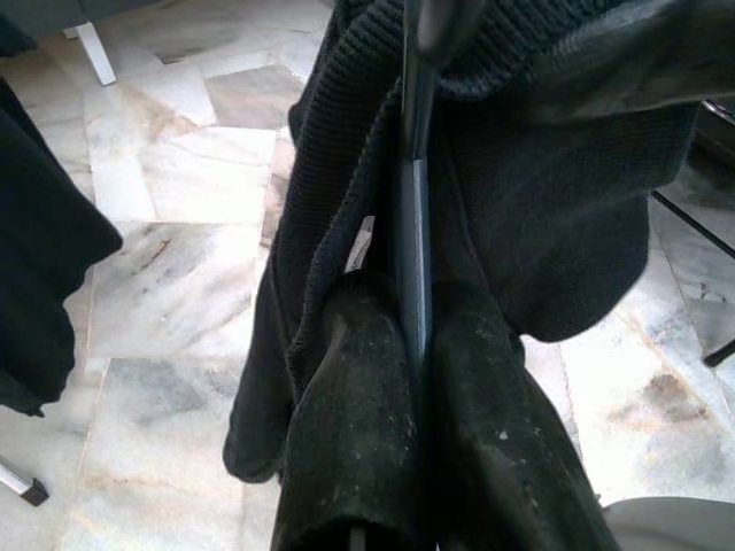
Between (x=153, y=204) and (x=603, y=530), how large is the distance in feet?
3.79

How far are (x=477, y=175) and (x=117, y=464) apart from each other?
88.9 centimetres

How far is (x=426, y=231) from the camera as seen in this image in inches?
3.10

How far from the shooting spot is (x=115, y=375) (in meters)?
0.86

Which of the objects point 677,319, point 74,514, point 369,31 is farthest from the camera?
point 677,319

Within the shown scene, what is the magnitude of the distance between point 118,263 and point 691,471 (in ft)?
3.98

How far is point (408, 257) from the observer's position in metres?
0.08

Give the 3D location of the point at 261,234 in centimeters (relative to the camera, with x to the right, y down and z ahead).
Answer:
(-25.1, -9.0, 105.0)

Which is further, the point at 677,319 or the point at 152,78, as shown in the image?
the point at 152,78

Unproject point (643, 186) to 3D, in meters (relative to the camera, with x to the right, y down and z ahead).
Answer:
(0.066, -0.021, 0.112)

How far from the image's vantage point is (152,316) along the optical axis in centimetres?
92.6

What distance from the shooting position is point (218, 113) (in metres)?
1.24

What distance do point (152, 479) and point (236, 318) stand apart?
318 millimetres

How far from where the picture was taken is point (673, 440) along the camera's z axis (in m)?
0.90

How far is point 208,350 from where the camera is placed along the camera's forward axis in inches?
35.50

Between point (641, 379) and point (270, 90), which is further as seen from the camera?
point (270, 90)

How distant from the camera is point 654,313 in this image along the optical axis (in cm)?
104.6

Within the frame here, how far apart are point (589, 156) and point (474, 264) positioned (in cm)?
3.8

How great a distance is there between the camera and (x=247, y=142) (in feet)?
3.92

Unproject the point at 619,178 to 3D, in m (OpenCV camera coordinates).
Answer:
(0.059, -0.023, 0.110)

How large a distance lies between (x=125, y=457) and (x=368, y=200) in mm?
886

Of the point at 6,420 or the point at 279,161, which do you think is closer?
the point at 6,420

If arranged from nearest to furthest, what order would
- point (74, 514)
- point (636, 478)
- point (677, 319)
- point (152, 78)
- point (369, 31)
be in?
point (369, 31) → point (74, 514) → point (636, 478) → point (677, 319) → point (152, 78)
